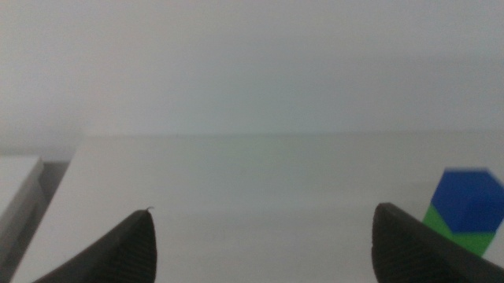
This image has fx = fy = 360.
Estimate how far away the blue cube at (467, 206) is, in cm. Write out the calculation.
Actual size: about 6.7 cm
Opposite edges: (467, 170), (467, 232)
Size in the image = 232 - 170 = 62 px
Distance from the camera = focal length * actual size / size in the image = 360 * 6.7 / 62 = 38.9 cm
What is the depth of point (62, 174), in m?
0.686
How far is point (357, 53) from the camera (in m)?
0.628
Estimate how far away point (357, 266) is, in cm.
46.0
